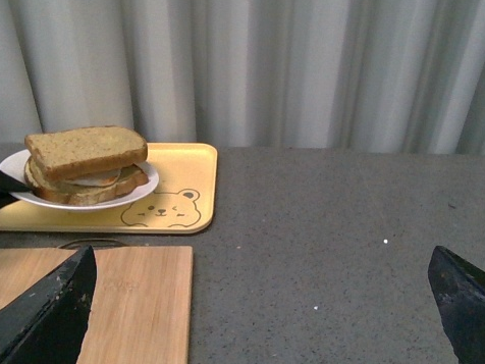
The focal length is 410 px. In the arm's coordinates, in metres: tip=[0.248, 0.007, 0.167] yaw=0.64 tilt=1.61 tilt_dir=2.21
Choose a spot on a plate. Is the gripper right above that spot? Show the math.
Plate: at (133, 196)
Where the gripper would land: below the picture
Error right in the picture ≈ -0.124 m
Error up in the picture ≈ 0.357 m
Picture right, in the arm's axes = (cos(yaw), sin(yaw)) = (cos(0.64), sin(0.64)) = (0.802, 0.597)
Picture up, in the arm's axes = (-sin(yaw), cos(yaw)) = (-0.597, 0.802)
Move = error right · picture right + error up · picture up = -0.124 · (0.802, 0.597) + 0.357 · (-0.597, 0.802) = (-0.313, 0.212) m
Goal = tip + move = (0.248, 0.007) + (-0.313, 0.212) = (-0.065, 0.219) m
Length of the move = √((-0.313)² + 0.212²) = 0.378 m
Lined up (within 0.02 m)? 0.378 ≥ 0.02, so no
